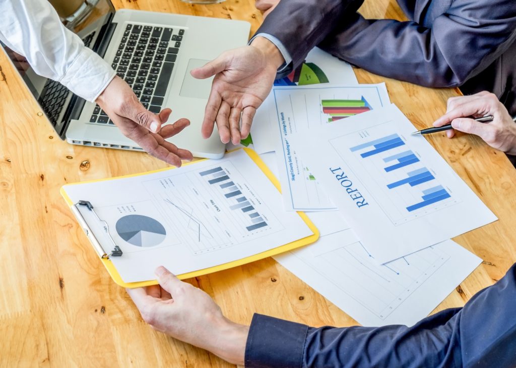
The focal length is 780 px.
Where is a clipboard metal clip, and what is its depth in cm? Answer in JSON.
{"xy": [106, 228], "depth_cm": 97.6}
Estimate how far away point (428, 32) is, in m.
1.20
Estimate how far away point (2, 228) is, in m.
0.99
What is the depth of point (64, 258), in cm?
97.2
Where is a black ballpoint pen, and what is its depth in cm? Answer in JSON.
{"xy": [450, 126], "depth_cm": 114.2}
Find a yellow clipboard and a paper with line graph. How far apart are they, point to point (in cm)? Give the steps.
Yellow clipboard: pixel (213, 268), depth ≈ 96.5 cm
Paper with line graph: pixel (192, 216), depth ≈ 100.2 cm
Difference across the image ≈ 6.9 cm
Depth difference = 100.2 - 96.5 = 3.7 cm
Straight-line distance = √(difference across the image² + depth difference²) = √(6.9² + 3.7²) = 7.8 cm
